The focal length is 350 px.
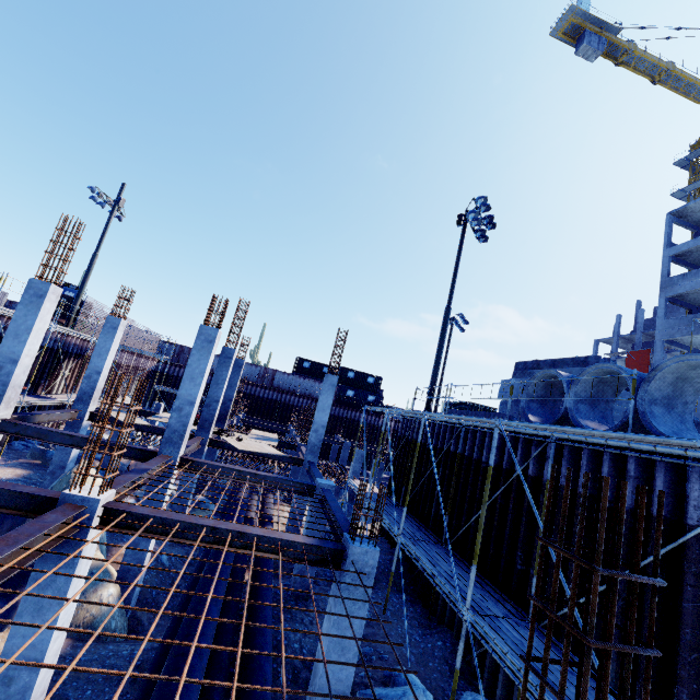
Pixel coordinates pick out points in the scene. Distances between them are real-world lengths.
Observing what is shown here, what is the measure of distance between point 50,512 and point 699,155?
65135 millimetres

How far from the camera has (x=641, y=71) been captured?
42406 millimetres

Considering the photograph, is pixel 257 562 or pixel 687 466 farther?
pixel 257 562

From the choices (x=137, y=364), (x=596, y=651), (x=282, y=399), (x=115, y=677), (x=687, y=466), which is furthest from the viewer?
(x=282, y=399)

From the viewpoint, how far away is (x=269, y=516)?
15570 millimetres

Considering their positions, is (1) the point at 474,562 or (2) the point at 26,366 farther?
(2) the point at 26,366

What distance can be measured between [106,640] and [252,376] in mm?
34142

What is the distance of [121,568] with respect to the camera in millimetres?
10016

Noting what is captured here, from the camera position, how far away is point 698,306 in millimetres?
32125

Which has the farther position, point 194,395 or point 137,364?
point 137,364

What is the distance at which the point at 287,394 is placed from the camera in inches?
1601

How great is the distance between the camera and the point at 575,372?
43.6 ft

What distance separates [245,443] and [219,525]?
1062 centimetres

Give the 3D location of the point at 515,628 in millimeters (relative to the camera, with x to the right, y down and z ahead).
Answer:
(3310, 5561, 6992)

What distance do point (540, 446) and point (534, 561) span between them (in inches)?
100.0

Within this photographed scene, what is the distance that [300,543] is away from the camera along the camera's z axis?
21.5ft

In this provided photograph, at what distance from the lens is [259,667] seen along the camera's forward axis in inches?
270

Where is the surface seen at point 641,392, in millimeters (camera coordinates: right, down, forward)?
(5947, 859, 7141)

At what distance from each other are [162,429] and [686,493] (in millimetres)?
16879

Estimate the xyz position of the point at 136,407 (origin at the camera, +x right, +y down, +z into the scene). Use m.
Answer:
(-3.92, 1.05, 6.42)

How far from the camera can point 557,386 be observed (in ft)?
34.2

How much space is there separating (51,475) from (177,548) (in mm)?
5848

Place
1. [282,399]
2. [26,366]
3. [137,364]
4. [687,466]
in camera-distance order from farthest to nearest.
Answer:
[282,399]
[137,364]
[26,366]
[687,466]
